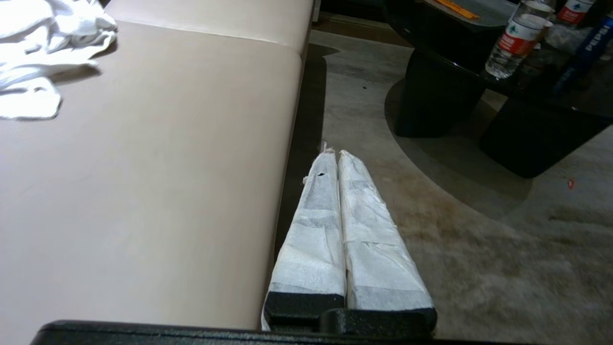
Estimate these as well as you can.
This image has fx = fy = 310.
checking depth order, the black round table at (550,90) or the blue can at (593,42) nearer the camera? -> The black round table.
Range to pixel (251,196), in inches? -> 16.0 inches.
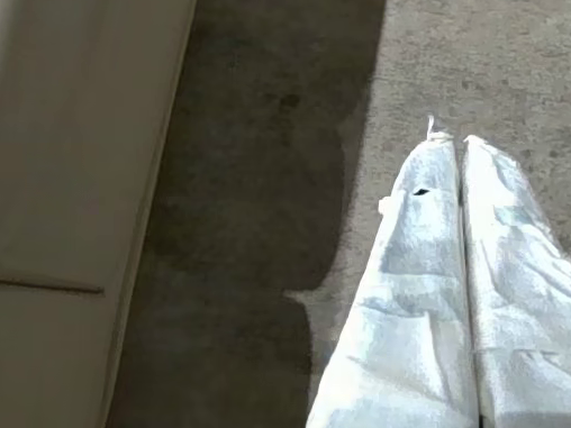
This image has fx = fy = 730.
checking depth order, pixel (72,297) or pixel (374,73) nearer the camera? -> Pixel (72,297).
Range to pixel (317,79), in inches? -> 26.0 inches.
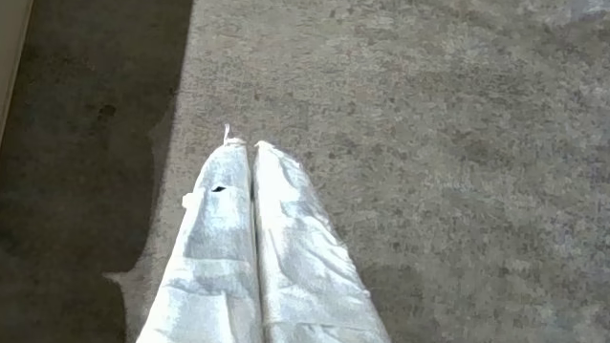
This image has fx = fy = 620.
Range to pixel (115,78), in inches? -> 25.2 inches.
